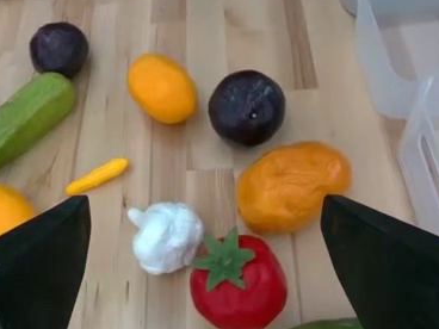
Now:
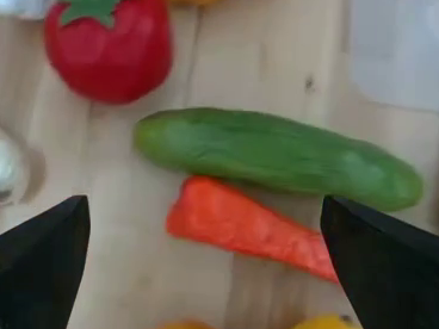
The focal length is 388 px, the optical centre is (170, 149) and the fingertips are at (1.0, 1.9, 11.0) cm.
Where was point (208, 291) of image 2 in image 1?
out of view
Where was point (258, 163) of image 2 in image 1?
out of view
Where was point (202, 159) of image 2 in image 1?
out of view
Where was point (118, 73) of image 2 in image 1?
[252, 316]
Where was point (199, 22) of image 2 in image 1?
[293, 242]
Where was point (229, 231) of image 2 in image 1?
out of view
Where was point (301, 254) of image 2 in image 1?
out of view
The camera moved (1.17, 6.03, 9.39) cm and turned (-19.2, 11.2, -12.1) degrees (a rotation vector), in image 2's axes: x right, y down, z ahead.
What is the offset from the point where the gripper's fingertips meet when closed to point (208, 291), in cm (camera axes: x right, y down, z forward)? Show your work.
Match in image 1: out of view, so can't triangulate
Depth ≈ 22.3 cm
Right of the camera = (x − centre x) × depth / focal length = (208 − 170) × 22.3 / 388 = 2.2 cm
Down from the camera = (y − centre y) × depth / focal length = (291 − 149) × 22.3 / 388 = 8.2 cm
From the fingertips = (right, down, depth) − fingertips = (2.2, 8.2, 22.3) − (1.0, 1.9, 11.0) = (1.2, 6.3, 11.3) cm
Between the fingers? no
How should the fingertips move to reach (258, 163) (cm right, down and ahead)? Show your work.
Match in image 1: out of view, so can't triangulate
Depth ≈ 19.9 cm
Right of the camera = (x − centre x) × depth / focal length = (258 − 170) × 19.9 / 388 = 4.5 cm
Down from the camera = (y − centre y) × depth / focal length = (163 − 149) × 19.9 / 388 = 0.7 cm
From the fingertips = (right, down, depth) − fingertips = (4.5, 0.7, 19.9) − (1.0, 1.9, 11.0) = (3.5, -1.2, 8.9) cm
Between the fingers? no
